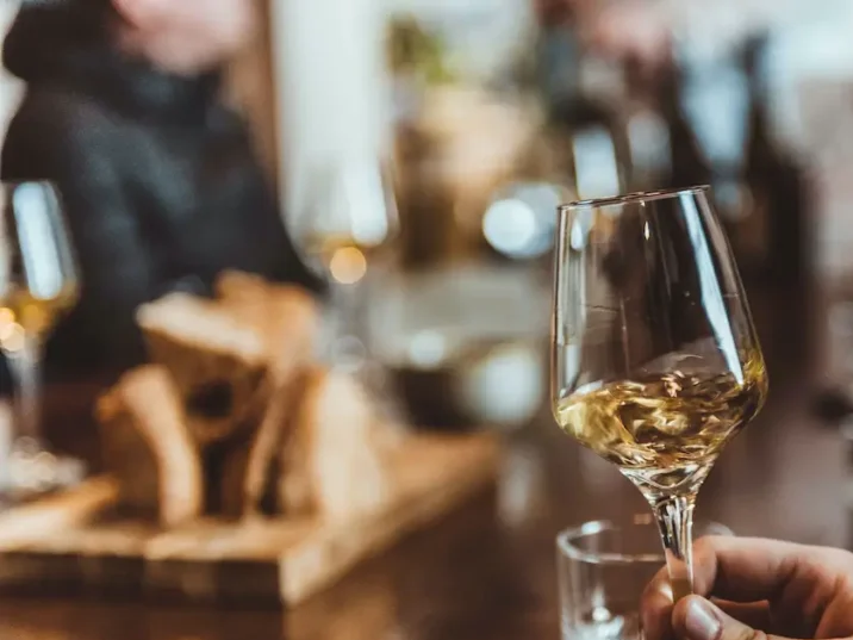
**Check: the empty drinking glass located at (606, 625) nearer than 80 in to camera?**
yep

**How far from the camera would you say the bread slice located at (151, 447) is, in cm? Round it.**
112

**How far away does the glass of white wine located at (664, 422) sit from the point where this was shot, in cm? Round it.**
76

